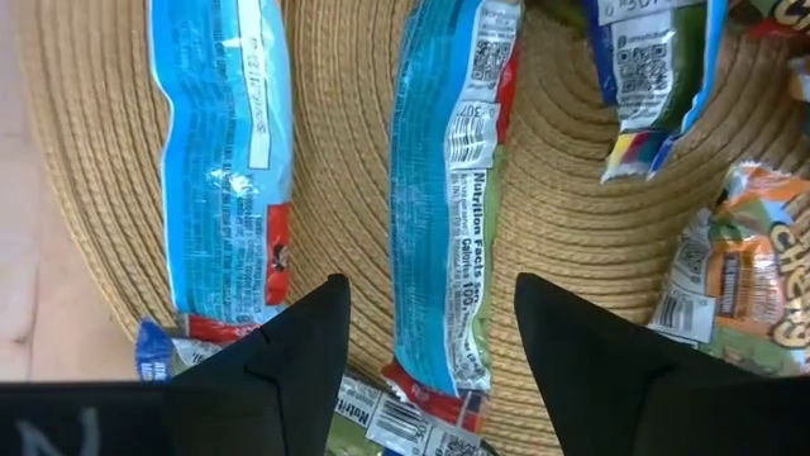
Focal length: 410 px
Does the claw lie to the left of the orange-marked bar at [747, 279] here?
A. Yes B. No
A
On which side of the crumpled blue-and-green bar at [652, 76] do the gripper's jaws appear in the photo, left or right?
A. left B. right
A
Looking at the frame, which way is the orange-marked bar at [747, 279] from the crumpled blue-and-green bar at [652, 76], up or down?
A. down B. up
A
